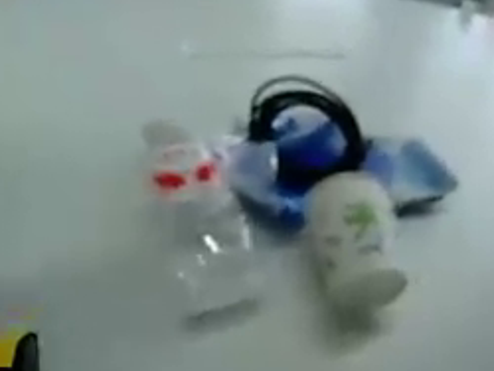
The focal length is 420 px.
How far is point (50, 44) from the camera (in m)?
0.550
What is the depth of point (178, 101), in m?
0.474
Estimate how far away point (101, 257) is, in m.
0.276
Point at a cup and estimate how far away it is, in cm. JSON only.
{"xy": [352, 241], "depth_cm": 26.4}
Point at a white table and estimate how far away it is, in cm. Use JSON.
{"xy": [28, 127], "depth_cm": 37.9}
